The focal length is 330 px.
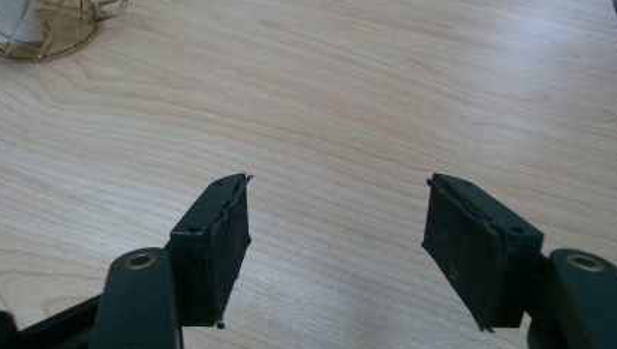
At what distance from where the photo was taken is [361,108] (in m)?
0.204

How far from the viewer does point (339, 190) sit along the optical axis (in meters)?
0.168

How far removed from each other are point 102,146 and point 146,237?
0.216 ft

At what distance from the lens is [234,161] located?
0.177m

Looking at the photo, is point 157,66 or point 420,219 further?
point 157,66

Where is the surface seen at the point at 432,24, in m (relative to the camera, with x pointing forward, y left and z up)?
(0.264, -0.101, 0.122)

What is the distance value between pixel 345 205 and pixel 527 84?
0.168 metres

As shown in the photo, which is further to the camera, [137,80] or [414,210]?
[137,80]

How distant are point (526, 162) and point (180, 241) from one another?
0.632ft

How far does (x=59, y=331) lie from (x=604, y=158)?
0.258 meters

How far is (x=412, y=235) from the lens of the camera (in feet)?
0.511

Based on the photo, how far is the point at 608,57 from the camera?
0.248m

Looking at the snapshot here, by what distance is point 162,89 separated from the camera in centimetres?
20.7

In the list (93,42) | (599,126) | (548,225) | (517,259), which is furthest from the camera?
(93,42)

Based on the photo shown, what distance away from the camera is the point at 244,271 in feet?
0.467

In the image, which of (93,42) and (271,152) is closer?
(271,152)

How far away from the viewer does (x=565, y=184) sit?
177 mm

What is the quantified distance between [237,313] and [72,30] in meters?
0.221

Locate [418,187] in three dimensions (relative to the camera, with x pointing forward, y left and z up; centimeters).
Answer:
(17.2, -5.8, -0.7)

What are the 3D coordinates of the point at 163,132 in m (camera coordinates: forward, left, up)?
(0.186, 0.083, 0.024)

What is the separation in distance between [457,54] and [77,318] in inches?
10.45

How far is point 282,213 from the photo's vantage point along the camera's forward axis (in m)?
0.160

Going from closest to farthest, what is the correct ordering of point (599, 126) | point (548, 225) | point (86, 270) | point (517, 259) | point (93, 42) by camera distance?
point (517, 259)
point (86, 270)
point (548, 225)
point (599, 126)
point (93, 42)
